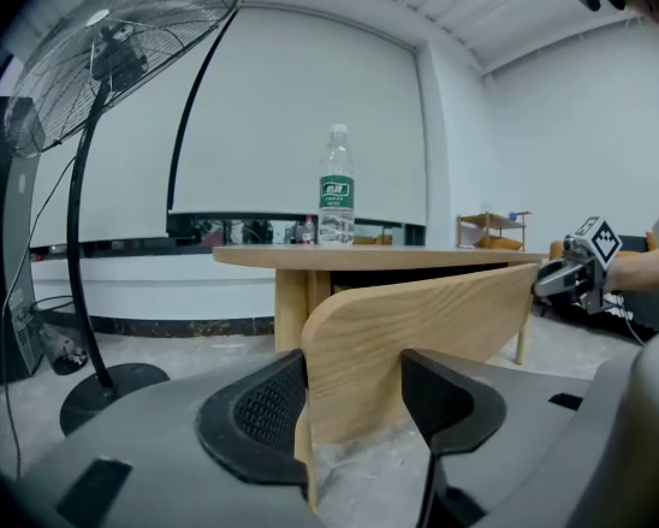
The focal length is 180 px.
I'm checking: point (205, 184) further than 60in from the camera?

no

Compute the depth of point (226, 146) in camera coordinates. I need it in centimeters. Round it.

87cm

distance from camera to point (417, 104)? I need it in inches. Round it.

46in

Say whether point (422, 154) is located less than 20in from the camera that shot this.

no

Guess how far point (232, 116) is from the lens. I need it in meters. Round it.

0.85m

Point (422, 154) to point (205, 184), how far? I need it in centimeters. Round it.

156cm

